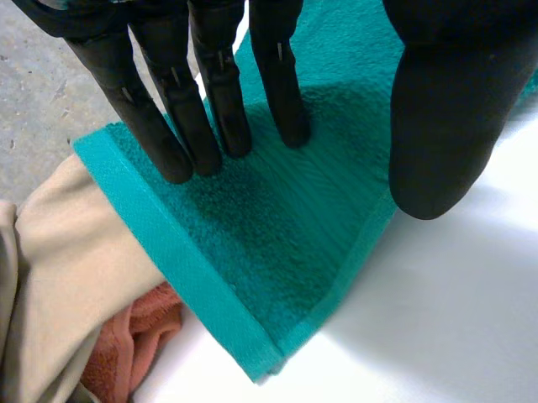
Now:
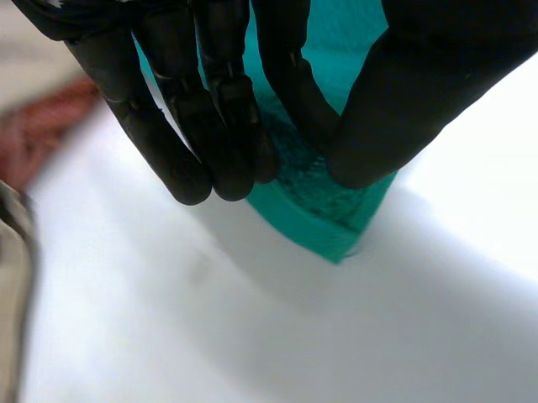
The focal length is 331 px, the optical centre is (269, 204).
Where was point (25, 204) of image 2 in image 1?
out of view
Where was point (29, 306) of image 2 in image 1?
out of view
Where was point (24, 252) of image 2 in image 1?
out of view
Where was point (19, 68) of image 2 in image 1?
[129, 242]
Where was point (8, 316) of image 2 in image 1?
out of view
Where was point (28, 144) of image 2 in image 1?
[138, 336]
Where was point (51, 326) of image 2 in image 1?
out of view
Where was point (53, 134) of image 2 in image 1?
[170, 315]
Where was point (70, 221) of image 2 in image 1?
out of view
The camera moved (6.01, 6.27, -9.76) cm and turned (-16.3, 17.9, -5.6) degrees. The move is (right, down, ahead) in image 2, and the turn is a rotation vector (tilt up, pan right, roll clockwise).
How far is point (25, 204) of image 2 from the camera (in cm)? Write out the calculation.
Match in image 1: out of view, so can't triangulate
Depth ~ 27.4 cm
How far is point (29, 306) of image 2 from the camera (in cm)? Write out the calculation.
Match in image 1: out of view, so can't triangulate
Depth ~ 22.2 cm
